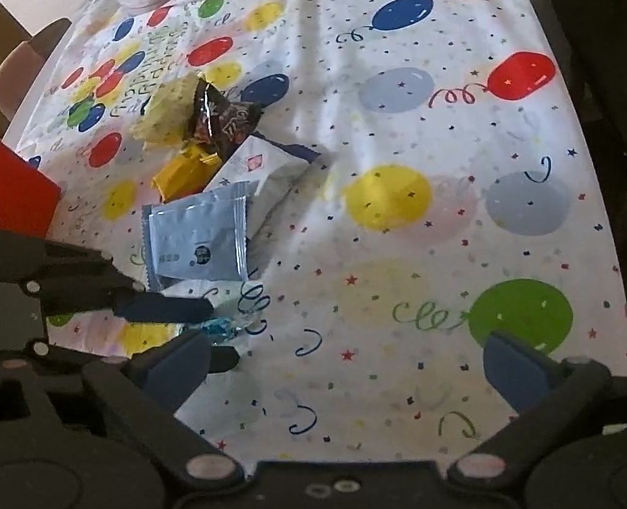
For this image, is the red box less than 20 centimeters away from the camera? Yes or no?
=> no
Which object lies further away from the lens, the candy at <226, 330> or pixel <389, 316>?
=> The candy at <226, 330> sits farther back.
